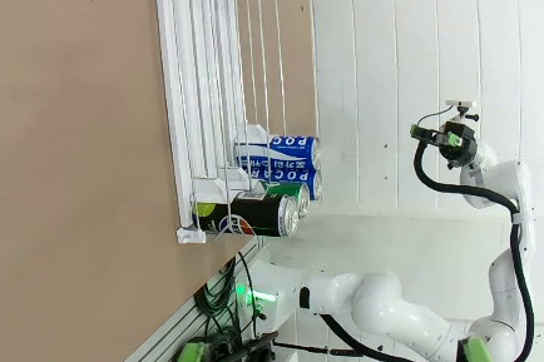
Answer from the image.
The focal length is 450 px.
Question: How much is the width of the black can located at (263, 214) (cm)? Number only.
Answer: 5.1

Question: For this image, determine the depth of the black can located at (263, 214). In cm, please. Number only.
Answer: 56.2

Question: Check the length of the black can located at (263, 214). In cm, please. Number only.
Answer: 13.5

